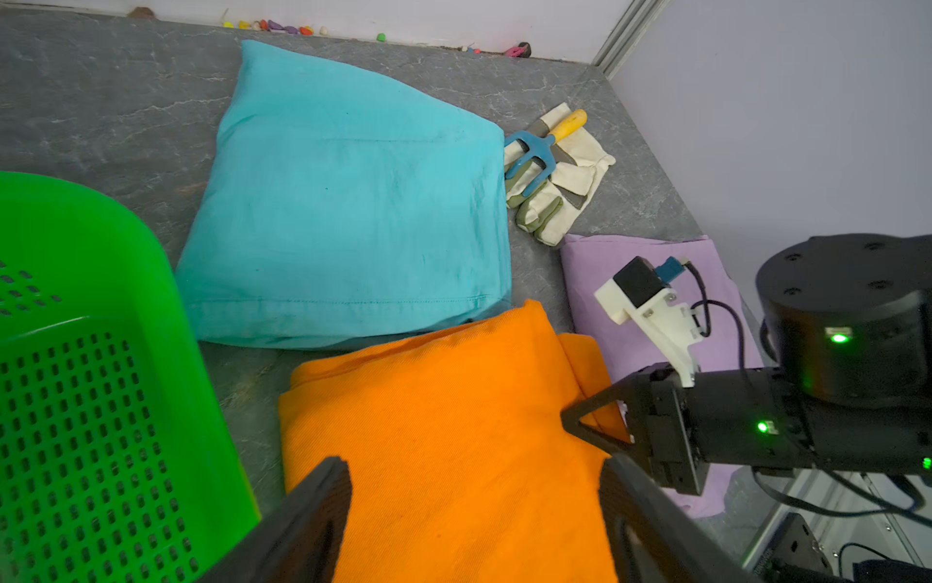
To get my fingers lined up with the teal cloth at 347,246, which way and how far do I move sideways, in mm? I'd say 105mm to the left.
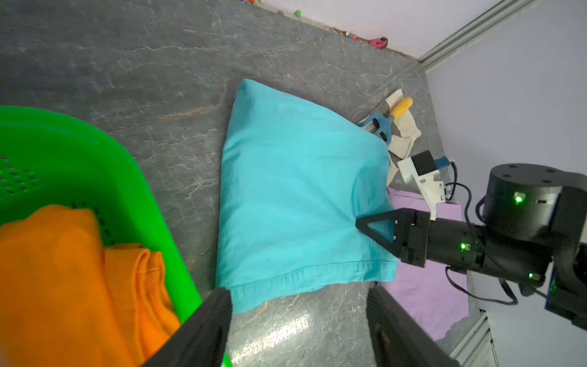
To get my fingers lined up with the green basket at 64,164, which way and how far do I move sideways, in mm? I'd say 178mm to the left.
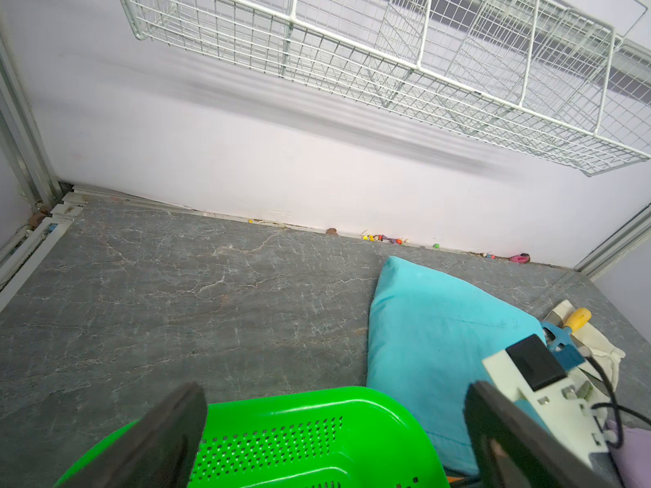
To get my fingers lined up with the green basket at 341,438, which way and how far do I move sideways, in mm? I'd say 11mm to the right.
